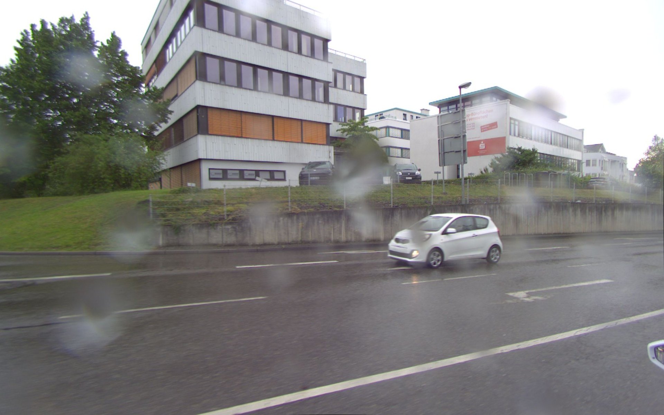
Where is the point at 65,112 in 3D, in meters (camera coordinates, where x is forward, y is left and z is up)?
(17.33, 13.70, 4.75)

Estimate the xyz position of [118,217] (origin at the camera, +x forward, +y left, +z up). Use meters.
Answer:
(12.47, 7.92, -0.27)

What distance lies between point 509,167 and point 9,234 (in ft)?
125

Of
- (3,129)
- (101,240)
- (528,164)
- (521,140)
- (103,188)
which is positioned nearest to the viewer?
(101,240)

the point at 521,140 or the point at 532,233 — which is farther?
the point at 521,140

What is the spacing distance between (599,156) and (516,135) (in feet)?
178

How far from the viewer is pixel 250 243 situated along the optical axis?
507 inches

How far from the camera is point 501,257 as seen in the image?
1052cm

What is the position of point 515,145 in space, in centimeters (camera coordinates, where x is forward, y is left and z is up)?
(3610, -1921, 662)

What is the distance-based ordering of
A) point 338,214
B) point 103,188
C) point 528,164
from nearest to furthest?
point 338,214 < point 103,188 < point 528,164

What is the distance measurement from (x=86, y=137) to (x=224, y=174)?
7.82 metres

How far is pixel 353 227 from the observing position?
587 inches

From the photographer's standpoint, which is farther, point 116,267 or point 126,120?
point 126,120

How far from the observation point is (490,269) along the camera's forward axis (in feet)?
34.1

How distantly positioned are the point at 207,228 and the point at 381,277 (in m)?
7.83

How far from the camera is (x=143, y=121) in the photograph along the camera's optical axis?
830 inches

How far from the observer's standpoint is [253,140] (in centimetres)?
2339

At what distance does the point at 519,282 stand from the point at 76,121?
74.9 ft

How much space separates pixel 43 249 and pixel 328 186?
36.4 feet

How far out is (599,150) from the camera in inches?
3129

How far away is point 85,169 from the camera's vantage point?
1641 cm

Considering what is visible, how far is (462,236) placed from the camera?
32.4 ft

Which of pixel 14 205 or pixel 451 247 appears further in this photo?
pixel 14 205
